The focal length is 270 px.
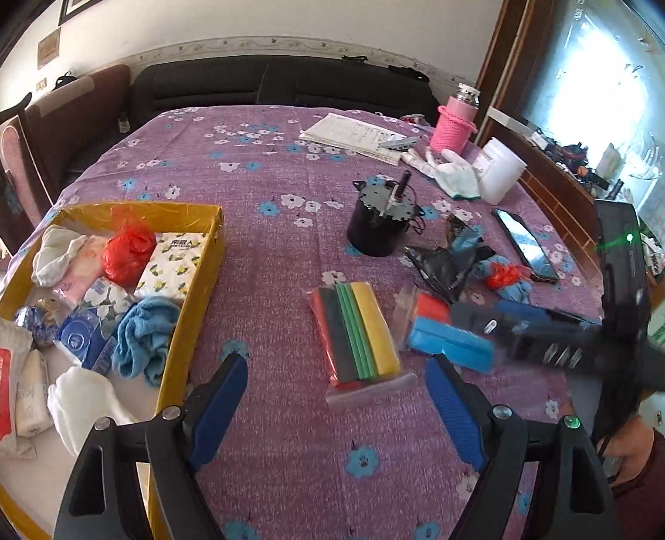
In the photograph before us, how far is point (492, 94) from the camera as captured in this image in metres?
1.145

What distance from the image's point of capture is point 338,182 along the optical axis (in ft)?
1.171

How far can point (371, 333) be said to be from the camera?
19.3 cm

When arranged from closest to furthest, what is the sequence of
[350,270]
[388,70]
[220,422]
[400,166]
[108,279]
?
[220,422], [108,279], [350,270], [400,166], [388,70]

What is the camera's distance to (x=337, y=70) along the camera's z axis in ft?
3.883

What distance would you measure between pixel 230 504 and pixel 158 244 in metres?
0.210

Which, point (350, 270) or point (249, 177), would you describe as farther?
point (249, 177)

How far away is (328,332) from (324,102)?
4.717 ft

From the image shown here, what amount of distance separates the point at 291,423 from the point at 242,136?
0.473 metres

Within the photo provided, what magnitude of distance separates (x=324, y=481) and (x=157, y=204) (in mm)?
269

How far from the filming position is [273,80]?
114.9 centimetres

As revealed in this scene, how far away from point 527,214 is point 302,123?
0.499 metres

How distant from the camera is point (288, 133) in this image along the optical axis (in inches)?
18.45

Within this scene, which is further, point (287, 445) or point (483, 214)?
point (483, 214)

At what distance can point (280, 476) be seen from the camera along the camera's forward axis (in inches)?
4.99

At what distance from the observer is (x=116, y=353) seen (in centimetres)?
12.1

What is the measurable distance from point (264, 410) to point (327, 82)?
153.8 centimetres

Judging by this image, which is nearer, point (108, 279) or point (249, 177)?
point (108, 279)

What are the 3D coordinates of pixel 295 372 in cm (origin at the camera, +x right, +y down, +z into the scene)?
(-2.7, 7.2, 17.9)

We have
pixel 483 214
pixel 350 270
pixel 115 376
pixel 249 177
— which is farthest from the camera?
pixel 483 214

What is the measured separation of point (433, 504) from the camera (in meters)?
0.121

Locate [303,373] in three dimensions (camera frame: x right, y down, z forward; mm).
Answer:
(-21, 73, 179)

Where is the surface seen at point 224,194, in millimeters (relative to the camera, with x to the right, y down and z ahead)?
(-130, -92, 297)
